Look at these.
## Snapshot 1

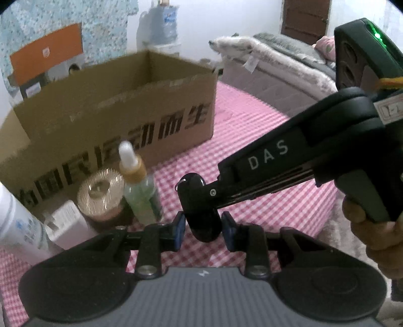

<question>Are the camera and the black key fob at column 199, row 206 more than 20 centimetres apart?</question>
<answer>no</answer>
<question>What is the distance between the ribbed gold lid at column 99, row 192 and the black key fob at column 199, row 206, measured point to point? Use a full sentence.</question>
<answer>distance from the ribbed gold lid at column 99, row 192 to the black key fob at column 199, row 206 is roughly 11.4 centimetres</answer>
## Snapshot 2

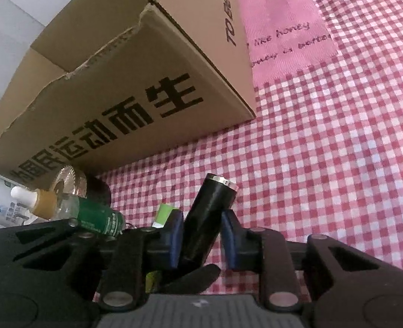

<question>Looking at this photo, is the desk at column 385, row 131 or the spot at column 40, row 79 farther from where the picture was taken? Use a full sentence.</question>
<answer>Of the pair the desk at column 385, row 131 and the spot at column 40, row 79, the one farther out is the spot at column 40, row 79.</answer>
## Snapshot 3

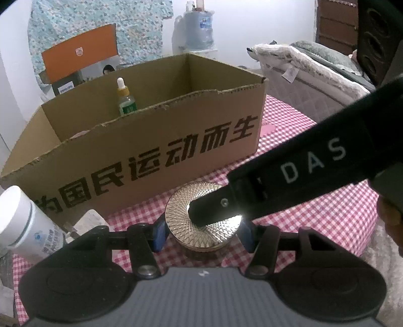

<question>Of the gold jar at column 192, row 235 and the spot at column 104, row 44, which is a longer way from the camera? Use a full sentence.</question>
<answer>Of the gold jar at column 192, row 235 and the spot at column 104, row 44, the one sitting further away is the spot at column 104, row 44.</answer>
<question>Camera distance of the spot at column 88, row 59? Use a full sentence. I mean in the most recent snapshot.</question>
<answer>The spot at column 88, row 59 has a depth from the camera of 78.8 centimetres.</answer>
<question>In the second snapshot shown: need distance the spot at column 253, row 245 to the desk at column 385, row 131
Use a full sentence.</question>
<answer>Going straight from the spot at column 253, row 245 to the desk at column 385, row 131 covers 10.8 centimetres.</answer>
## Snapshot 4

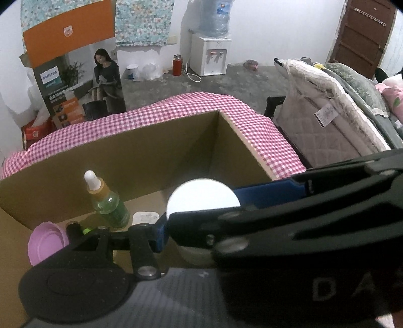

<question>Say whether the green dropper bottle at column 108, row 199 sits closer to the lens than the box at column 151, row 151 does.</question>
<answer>yes</answer>
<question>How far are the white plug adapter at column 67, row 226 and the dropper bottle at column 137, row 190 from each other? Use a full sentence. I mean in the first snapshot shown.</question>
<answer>The distance of the white plug adapter at column 67, row 226 from the dropper bottle at column 137, row 190 is about 8.3 centimetres.</answer>
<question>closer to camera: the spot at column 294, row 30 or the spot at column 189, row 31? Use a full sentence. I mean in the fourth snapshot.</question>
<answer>From the camera's viewpoint, the closer of the spot at column 294, row 30 and the spot at column 189, row 31 is the spot at column 189, row 31.</answer>
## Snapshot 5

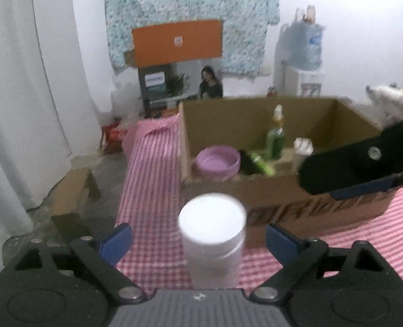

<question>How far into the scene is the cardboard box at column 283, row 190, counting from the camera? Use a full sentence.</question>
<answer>The estimated depth of the cardboard box at column 283, row 190 from the camera is 21.3 centimetres.</answer>
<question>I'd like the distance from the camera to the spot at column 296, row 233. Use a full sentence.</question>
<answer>Along the camera's viewing axis, the spot at column 296, row 233 is 26.3 centimetres out.</answer>
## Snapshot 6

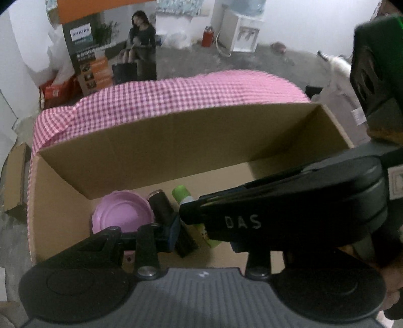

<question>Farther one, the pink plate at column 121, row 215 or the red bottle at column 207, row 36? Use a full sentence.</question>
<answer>Checking the pink plate at column 121, row 215 against the red bottle at column 207, row 36, the farther from the camera turns out to be the red bottle.</answer>
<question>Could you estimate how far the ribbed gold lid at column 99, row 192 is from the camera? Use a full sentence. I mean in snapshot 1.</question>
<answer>The distance between the lens and the ribbed gold lid at column 99, row 192 is 17.2 centimetres.</answer>
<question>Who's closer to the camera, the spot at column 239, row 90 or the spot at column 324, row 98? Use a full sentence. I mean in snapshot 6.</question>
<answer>Out of the spot at column 239, row 90 and the spot at column 324, row 98, closest to the camera is the spot at column 239, row 90.</answer>
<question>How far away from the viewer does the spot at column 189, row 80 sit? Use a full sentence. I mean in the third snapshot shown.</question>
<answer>The spot at column 189, row 80 sits 37.1 centimetres from the camera.</answer>
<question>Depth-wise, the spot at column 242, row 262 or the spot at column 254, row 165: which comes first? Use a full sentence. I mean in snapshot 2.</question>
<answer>The nearer to the camera, of the spot at column 242, row 262 and the spot at column 254, row 165, is the spot at column 242, row 262.</answer>
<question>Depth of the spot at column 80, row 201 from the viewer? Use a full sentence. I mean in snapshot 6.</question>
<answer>From where the picture was taken, the spot at column 80, row 201 is about 19.7 centimetres away.</answer>
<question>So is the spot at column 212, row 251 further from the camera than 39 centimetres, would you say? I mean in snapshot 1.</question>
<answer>no</answer>
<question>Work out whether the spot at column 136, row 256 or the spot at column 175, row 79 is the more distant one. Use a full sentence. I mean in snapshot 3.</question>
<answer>Out of the spot at column 136, row 256 and the spot at column 175, row 79, the one further from the camera is the spot at column 175, row 79.</answer>
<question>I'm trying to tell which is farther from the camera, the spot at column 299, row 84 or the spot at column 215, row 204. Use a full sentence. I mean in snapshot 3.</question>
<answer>Looking at the spot at column 299, row 84 and the spot at column 215, row 204, the one further back is the spot at column 299, row 84.</answer>
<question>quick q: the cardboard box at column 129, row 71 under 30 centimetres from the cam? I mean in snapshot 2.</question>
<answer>yes</answer>
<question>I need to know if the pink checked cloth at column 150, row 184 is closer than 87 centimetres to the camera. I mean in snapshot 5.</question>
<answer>yes</answer>
